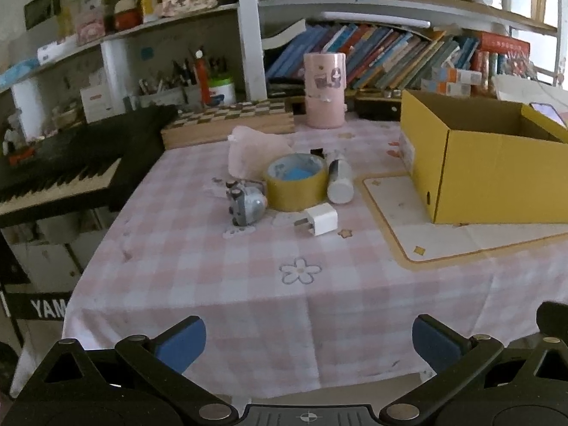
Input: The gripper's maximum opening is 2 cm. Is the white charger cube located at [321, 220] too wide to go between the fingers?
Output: yes
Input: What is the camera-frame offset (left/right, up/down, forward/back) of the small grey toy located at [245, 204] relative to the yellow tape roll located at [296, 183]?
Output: left 5.7 cm, down 2.7 cm, back 2.0 cm
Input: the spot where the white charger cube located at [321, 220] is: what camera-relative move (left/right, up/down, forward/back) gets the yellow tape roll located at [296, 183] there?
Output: right 2.8 cm, down 4.6 cm, back 3.2 cm
